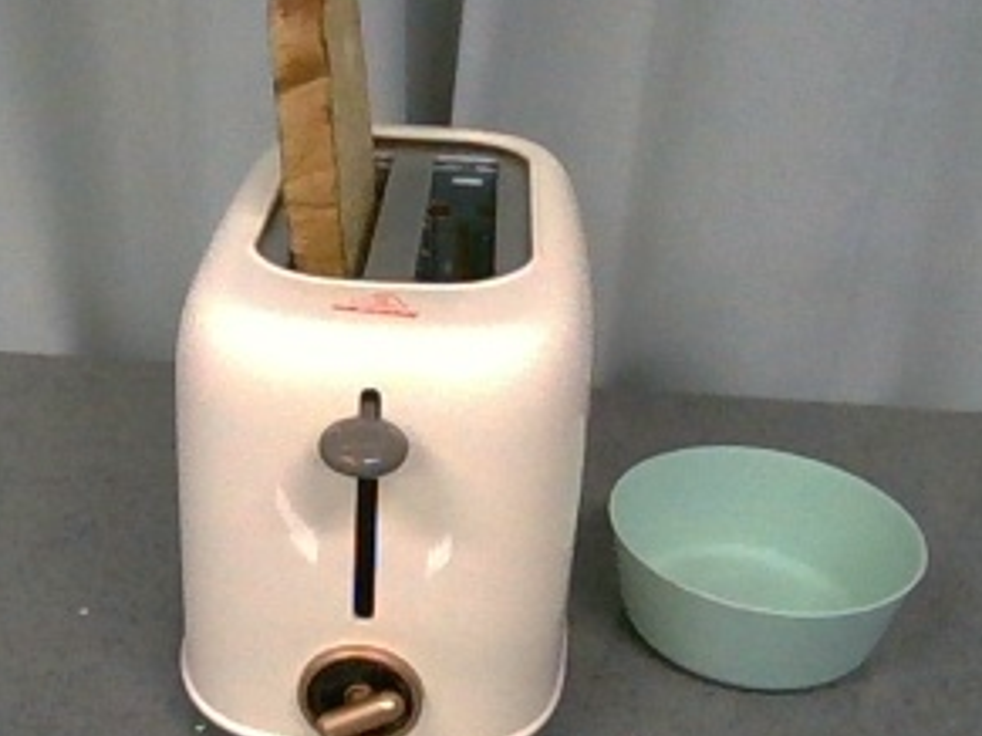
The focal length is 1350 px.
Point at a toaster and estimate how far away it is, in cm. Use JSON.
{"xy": [379, 427], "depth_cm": 36.0}
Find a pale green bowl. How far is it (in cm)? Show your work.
Pixel: (771, 565)
Edges: (617, 540), (901, 597)
Size in the image = √((901 - 617)² + (597 - 540)²) = 290 px
Physical size ≈ 11.0 cm
Depth = focal length · physical size / size in the image = 1350 · 11.0 / 290 = 51.2 cm
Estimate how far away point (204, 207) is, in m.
0.682
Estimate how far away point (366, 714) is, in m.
0.413
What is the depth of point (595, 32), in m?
0.622
